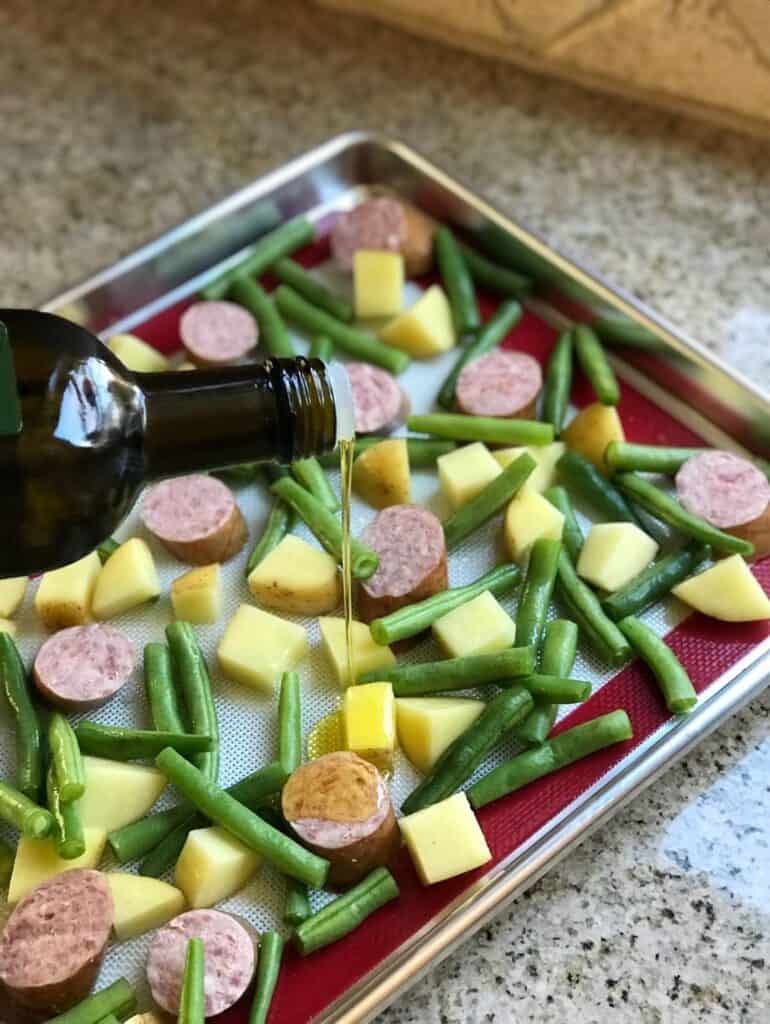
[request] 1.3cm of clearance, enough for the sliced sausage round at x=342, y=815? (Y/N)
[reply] N.
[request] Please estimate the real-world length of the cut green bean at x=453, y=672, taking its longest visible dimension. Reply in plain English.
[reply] Around 5.0cm long.
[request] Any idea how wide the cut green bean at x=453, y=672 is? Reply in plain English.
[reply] About 0.9cm across.
